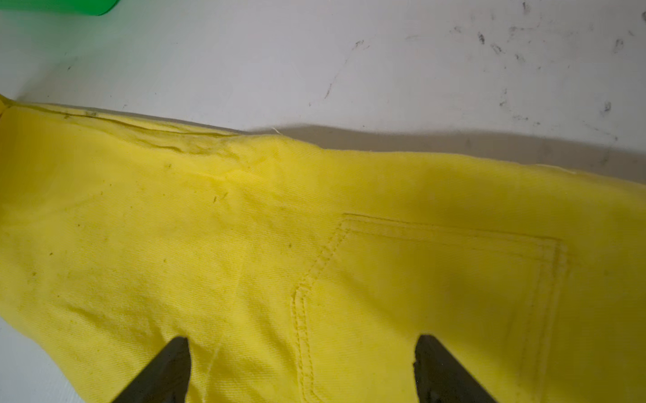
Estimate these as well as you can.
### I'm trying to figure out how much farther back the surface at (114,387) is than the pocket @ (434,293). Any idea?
1.5 inches.

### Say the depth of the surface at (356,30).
10.3 inches.

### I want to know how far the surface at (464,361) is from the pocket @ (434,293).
1.4 inches.

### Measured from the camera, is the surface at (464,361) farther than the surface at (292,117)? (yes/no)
No.

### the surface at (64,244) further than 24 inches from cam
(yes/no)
No.

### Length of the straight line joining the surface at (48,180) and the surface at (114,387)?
8.3 inches.

